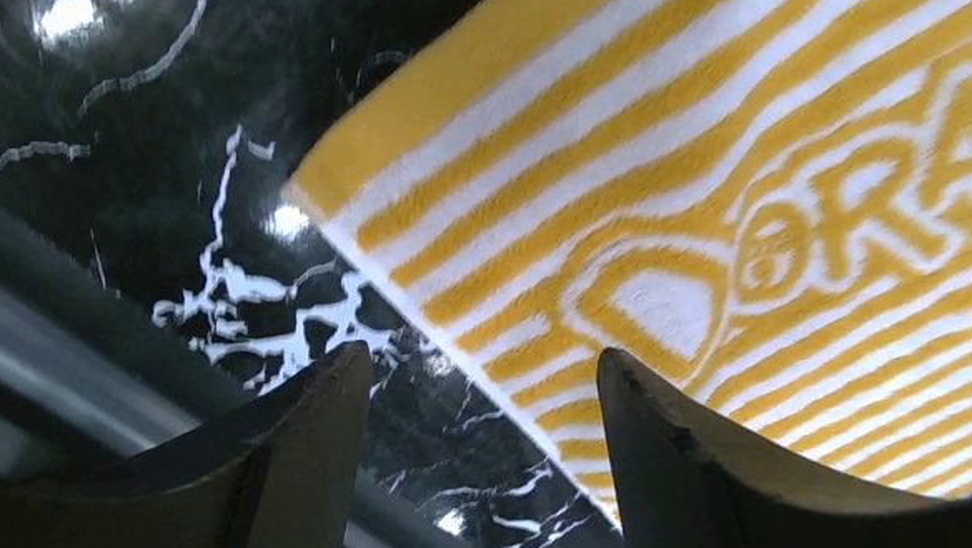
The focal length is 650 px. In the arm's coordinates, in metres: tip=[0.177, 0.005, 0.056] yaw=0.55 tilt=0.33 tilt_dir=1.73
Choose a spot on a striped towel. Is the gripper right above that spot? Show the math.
Striped towel: pixel (716, 145)
Where the gripper would land: (463, 257)
Error right in the image ~ 0.071 m
Error up in the image ~ 0.033 m
Image right, in the arm's axes = (cos(yaw), sin(yaw)) = (cos(0.55), sin(0.55)) = (0.853, 0.523)
Image up, in the arm's axes = (-sin(yaw), cos(yaw)) = (-0.523, 0.853)
Move = error right * image right + error up * image up = 0.071 * (0.853, 0.523) + 0.033 * (-0.523, 0.853) = (0.043, 0.065) m
Goal = tip + move = (0.177, 0.005) + (0.043, 0.065) = (0.220, 0.070) m
Distance to move = sqrt(0.043**2 + 0.065**2) = 0.078 m
Lined up (within 0.02 m)? 0.078 >= 0.02, so no
